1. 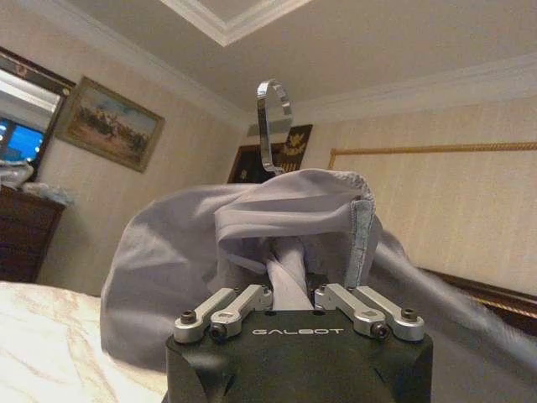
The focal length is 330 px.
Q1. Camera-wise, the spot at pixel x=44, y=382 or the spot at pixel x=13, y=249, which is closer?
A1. spot at pixel x=44, y=382

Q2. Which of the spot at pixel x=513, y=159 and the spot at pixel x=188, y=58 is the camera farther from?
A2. spot at pixel x=188, y=58

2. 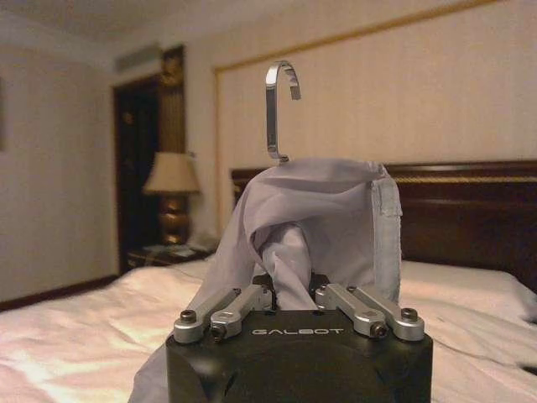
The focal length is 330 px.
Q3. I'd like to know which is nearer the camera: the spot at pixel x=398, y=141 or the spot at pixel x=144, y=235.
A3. spot at pixel x=398, y=141

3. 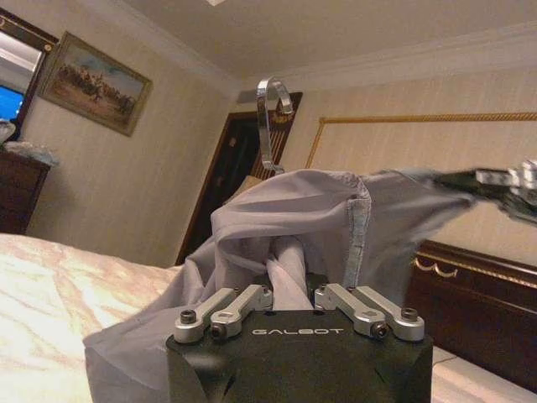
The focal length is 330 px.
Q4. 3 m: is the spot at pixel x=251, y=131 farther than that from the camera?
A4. Yep.

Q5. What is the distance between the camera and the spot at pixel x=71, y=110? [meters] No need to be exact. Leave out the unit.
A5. 3.0

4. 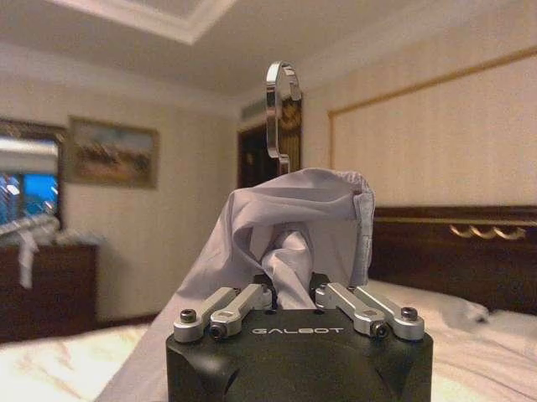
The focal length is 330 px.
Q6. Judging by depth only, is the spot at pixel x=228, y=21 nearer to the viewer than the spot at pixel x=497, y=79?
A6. Nope.

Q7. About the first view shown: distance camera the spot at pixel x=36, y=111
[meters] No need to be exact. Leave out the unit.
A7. 2.7

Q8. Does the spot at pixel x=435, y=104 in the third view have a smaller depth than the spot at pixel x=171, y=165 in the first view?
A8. Yep.

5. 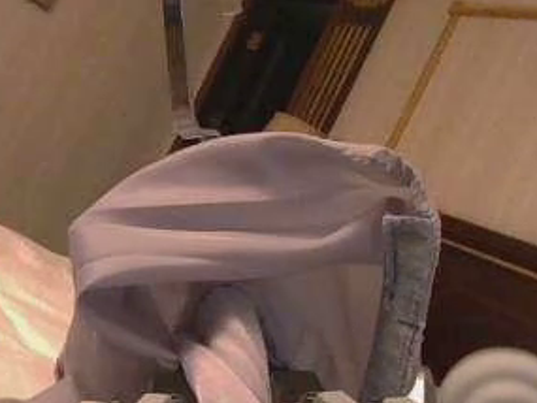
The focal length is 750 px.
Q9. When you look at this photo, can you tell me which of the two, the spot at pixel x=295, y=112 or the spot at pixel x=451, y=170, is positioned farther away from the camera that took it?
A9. spot at pixel x=295, y=112

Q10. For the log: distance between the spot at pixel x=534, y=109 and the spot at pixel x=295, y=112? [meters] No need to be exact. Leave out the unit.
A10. 1.2

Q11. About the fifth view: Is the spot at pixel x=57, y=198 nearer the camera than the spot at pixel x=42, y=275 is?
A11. Nope.

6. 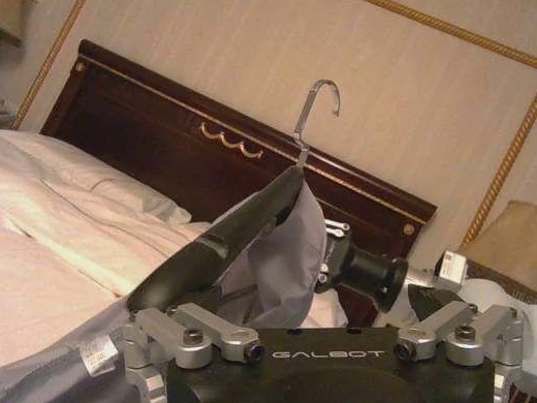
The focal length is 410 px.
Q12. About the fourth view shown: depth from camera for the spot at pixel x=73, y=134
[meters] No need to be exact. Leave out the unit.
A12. 3.0

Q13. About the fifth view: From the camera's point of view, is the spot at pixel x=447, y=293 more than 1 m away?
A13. Yep.

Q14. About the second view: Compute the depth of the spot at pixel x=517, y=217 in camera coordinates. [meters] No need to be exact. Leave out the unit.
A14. 1.5

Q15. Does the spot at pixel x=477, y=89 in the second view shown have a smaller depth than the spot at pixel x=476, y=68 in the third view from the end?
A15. Yep.

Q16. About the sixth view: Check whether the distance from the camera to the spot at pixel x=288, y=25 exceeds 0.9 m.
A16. Yep.

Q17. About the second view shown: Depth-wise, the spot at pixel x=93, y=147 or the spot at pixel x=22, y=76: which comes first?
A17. spot at pixel x=22, y=76

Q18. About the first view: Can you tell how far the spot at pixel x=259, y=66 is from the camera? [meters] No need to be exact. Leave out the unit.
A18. 2.9

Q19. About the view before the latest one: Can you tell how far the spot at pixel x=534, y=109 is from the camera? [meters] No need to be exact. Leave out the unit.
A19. 2.6

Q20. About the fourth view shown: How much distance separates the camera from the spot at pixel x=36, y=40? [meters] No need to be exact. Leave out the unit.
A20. 2.6

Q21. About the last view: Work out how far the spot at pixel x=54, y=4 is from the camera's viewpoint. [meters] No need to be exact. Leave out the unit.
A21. 2.3

